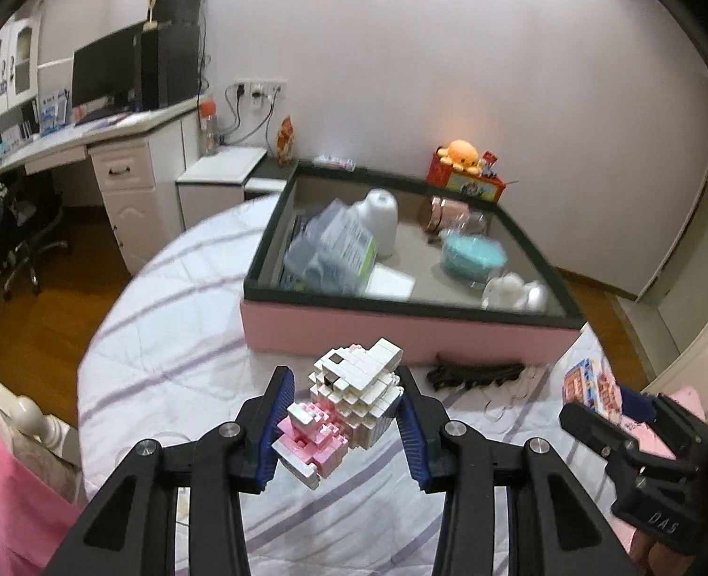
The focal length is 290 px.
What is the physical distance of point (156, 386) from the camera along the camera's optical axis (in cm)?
16.0

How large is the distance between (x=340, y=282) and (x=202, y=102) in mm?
1297

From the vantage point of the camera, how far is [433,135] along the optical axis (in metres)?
1.233

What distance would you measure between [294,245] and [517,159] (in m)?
1.570

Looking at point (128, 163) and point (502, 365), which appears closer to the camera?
point (502, 365)

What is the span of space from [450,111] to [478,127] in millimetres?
170

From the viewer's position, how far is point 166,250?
264 mm

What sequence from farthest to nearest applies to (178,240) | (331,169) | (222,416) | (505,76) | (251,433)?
1. (505,76)
2. (331,169)
3. (178,240)
4. (222,416)
5. (251,433)

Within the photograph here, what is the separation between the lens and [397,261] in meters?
0.302

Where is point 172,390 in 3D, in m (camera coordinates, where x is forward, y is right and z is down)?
(0.163, -0.125, 0.070)

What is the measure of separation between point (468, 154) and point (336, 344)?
120.5 cm

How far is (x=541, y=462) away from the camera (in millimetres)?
55

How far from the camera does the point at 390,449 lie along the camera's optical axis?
0.168 m

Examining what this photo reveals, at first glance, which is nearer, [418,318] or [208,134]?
[418,318]

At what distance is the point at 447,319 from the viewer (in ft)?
0.590

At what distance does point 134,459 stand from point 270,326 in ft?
0.430

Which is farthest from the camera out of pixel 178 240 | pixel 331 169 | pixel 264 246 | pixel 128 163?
pixel 128 163

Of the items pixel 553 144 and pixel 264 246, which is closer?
pixel 264 246

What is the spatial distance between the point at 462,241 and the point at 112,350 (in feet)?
1.139

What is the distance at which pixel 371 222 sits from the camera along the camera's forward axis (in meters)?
0.276

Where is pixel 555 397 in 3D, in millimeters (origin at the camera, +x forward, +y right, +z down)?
(214, 195, 102)

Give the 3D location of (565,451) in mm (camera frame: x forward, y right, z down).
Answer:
(172, 189, 139)

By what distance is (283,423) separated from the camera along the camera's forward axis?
8.5 cm
